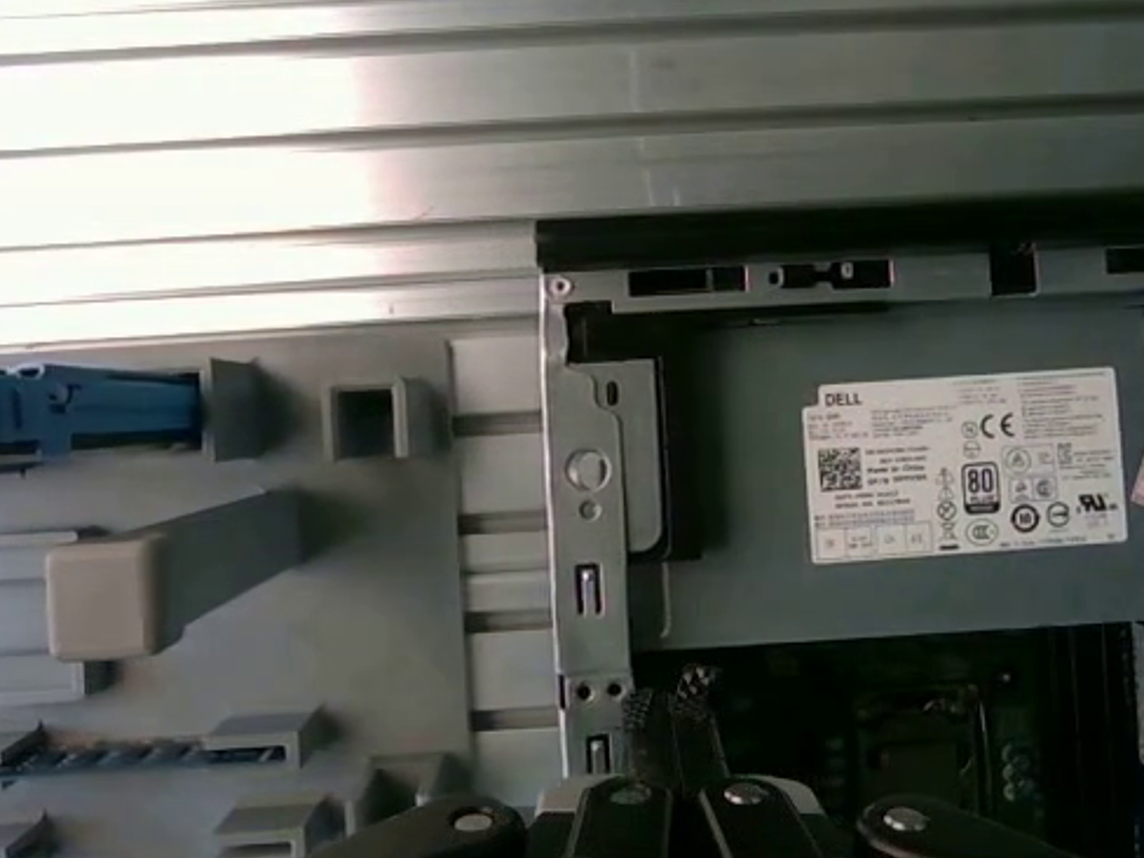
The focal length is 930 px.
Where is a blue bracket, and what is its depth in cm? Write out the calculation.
Pixel: (31, 409)
Opposite edges: (70, 366), (70, 451)
Size in the image = 451 - 366 = 85 px
Real size ≈ 2.3 cm
Depth = focal length * real size / size in the image = 930 * 2.3 / 85 = 25.2 cm
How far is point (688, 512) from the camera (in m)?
0.211
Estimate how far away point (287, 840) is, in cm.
34.1
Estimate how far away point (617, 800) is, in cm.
11.0
